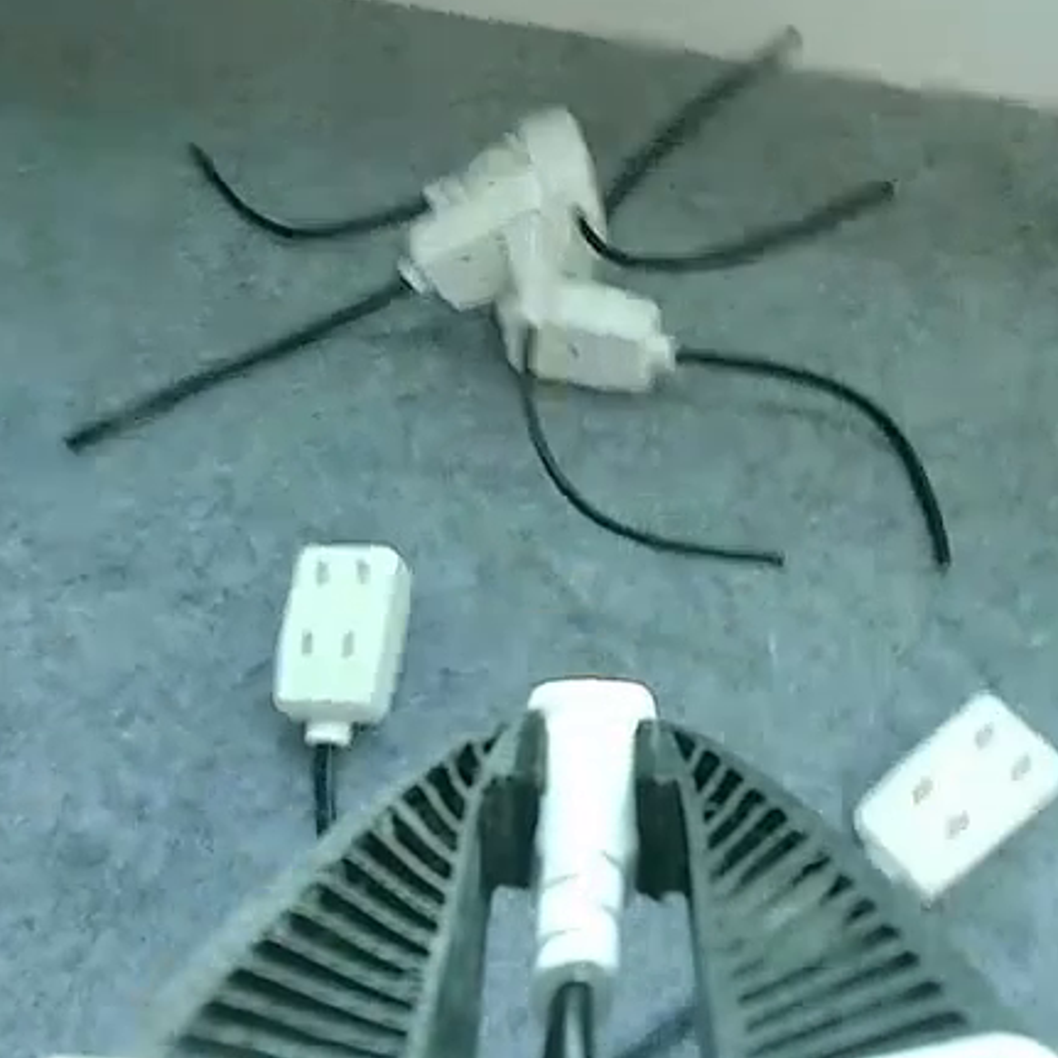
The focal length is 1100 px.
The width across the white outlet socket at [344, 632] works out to 3 centimetres.
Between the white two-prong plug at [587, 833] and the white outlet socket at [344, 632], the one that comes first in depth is the white two-prong plug.
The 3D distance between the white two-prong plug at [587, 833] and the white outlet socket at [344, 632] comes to 21 centimetres.
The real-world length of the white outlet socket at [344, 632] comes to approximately 6 centimetres.
